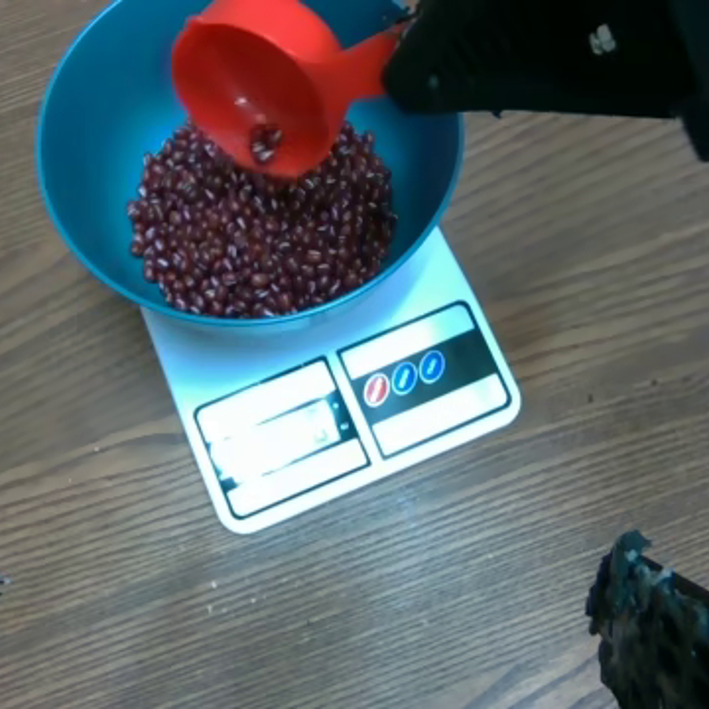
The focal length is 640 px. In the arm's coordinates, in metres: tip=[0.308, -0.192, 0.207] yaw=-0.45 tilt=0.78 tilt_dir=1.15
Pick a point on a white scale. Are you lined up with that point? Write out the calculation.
White scale: pixel (322, 404)
Where the gripper would land, going straight down: (307, 573)
Offset right in the image ≈ 0.007 m
Offset up in the image ≈ 0.075 m
Image right, in the arm's axes = (cos(yaw), sin(yaw)) = (cos(-0.45), sin(-0.45)) = (0.900, -0.435)
Image up, in the arm's axes = (-sin(yaw), cos(yaw)) = (0.435, 0.900)
Move = offset right × image right + offset up × image up = 0.007 × (0.900, -0.435) + 0.075 × (0.435, 0.900) = (0.039, 0.064) m
New position = tip + move = (0.308, -0.192) + (0.039, 0.064) = (0.347, -0.128) m
Distance to move = √(0.039² + 0.064²) = 0.075 m
Lined up (within 0.02 m)? 0.075 ≥ 0.02, so no
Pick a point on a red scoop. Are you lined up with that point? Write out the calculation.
Red scoop: pixel (264, 71)
Where the gripper would land, going straight down: (307, 573)
Offset right in the image ≈ -0.014 m
Offset up in the image ≈ 0.157 m
Image right, in the arm's axes = (cos(yaw), sin(yaw)) = (cos(-0.45), sin(-0.45)) = (0.900, -0.435)
Image up, in the arm's axes = (-sin(yaw), cos(yaw)) = (0.435, 0.900)
Move = offset right × image right + offset up × image up = -0.014 × (0.900, -0.435) + 0.157 × (0.435, 0.900) = (0.056, 0.147) m
New position = tip + move = (0.308, -0.192) + (0.056, 0.147) = (0.364, -0.045) m
Distance to move = √(0.056² + 0.147²) = 0.157 m
Lined up (within 0.02 m)? 0.157 ≥ 0.02, so no
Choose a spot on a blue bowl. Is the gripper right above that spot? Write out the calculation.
Blue bowl: pixel (111, 111)
Where the gripper would land, going straight down: (307, 573)
Offset right in the image ≈ -0.089 m
Offset up in the image ≈ 0.197 m
Image right, in the arm's axes = (cos(yaw), sin(yaw)) = (cos(-0.45), sin(-0.45)) = (0.900, -0.435)
Image up, in the arm's axes = (-sin(yaw), cos(yaw)) = (0.435, 0.900)
Move = offset right × image right + offset up × image up = -0.089 × (0.900, -0.435) + 0.197 × (0.435, 0.900) = (0.006, 0.216) m
New position = tip + move = (0.308, -0.192) + (0.006, 0.216) = (0.314, 0.024) m
Distance to move = √(0.006² + 0.216²) = 0.216 m
Lined up (within 0.02 m)? 0.216 ≥ 0.02, so no
